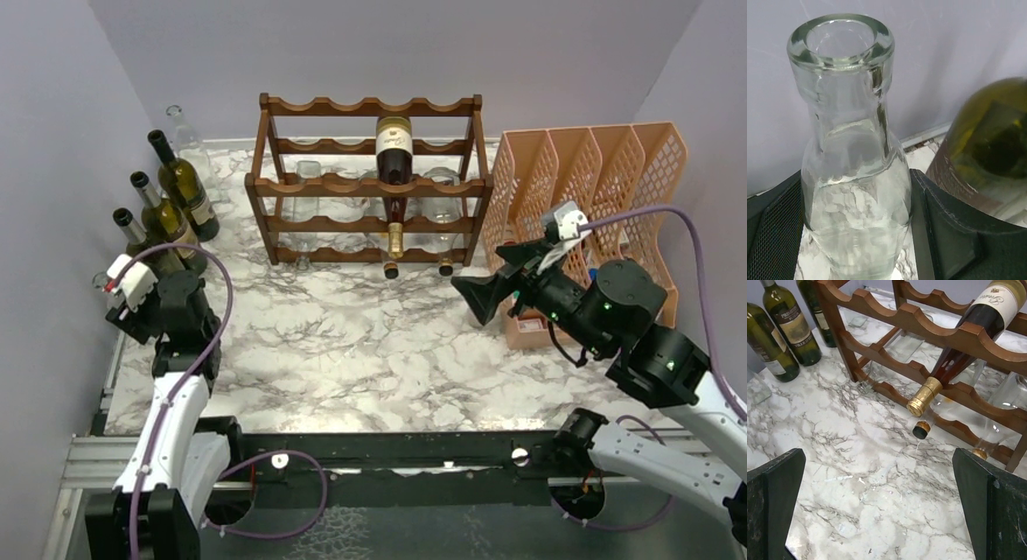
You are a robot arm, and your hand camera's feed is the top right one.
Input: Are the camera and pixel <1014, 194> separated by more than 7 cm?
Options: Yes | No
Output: Yes
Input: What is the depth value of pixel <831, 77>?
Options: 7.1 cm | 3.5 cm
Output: 7.1 cm
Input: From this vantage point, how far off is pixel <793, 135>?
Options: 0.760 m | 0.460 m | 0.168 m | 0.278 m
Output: 0.278 m
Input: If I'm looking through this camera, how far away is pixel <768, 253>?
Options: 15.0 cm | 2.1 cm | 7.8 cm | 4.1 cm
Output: 7.8 cm
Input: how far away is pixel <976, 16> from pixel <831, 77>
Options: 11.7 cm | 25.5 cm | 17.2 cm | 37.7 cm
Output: 25.5 cm
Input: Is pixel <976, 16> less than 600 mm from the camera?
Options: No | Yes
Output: Yes
